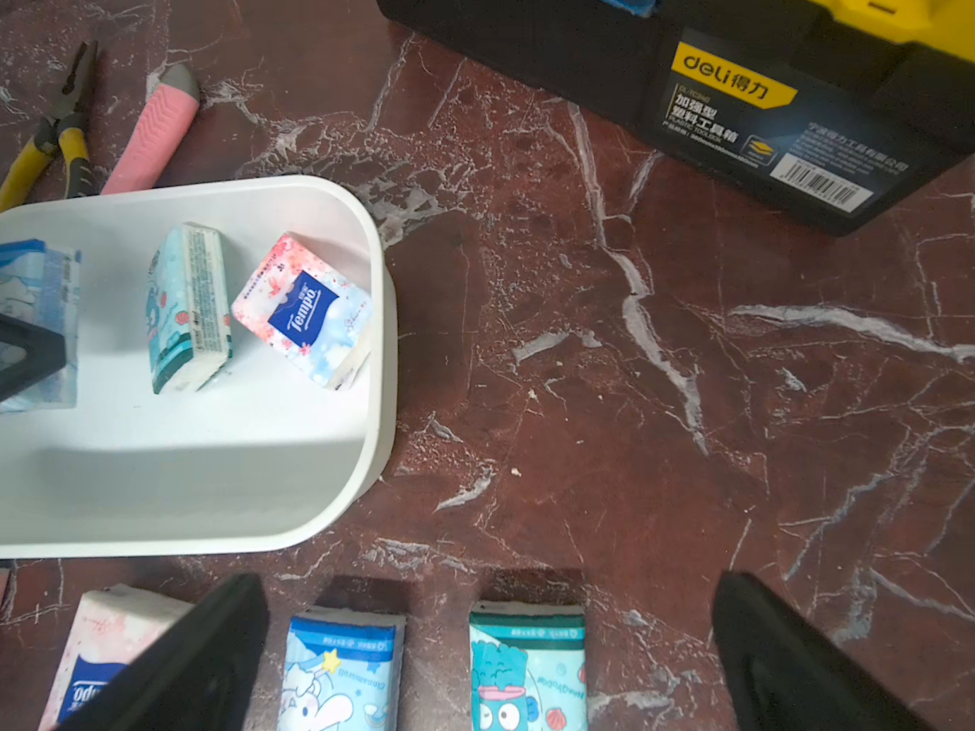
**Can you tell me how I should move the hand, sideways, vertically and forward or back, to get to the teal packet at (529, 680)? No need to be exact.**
Your fingertips get to the teal packet at (529, 680) if you move the hand 2 cm to the right, 14 cm down and 6 cm forward.

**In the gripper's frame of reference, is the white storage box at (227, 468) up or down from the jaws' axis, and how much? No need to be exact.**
The TCP, moving up or down in the tool frame to center on the white storage box at (227, 468), needs to go 10 cm down.

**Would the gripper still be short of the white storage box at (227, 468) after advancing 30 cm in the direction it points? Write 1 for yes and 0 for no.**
0

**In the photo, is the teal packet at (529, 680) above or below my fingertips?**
The teal packet at (529, 680) appears below the fingertips in the photo.

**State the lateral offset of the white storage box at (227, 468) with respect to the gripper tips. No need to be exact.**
The left/right gap between the gripper fingers and the white storage box at (227, 468) measures 15 cm to the left.

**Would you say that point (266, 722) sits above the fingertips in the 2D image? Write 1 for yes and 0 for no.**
0.

